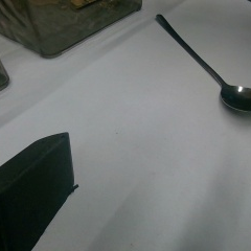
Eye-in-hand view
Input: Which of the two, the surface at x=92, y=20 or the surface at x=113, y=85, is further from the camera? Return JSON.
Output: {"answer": "surface at x=92, y=20"}
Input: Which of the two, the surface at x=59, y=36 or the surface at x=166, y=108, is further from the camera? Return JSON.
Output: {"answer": "surface at x=59, y=36"}
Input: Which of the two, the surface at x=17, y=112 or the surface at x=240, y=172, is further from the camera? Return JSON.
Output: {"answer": "surface at x=17, y=112"}
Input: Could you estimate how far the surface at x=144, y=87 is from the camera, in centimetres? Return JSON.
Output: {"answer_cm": 19.2}
